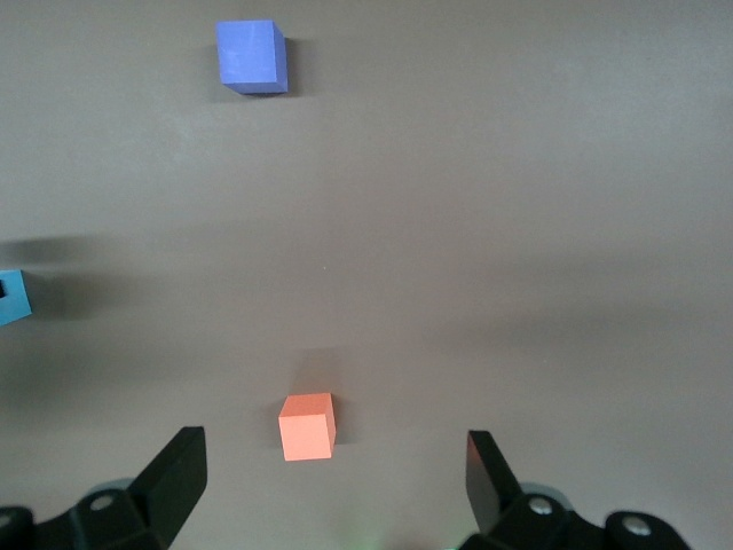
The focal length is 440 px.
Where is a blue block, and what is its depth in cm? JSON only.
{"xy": [14, 298], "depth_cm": 56.4}
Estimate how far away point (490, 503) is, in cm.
12.0
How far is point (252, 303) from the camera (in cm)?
58.5
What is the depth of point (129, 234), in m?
0.566
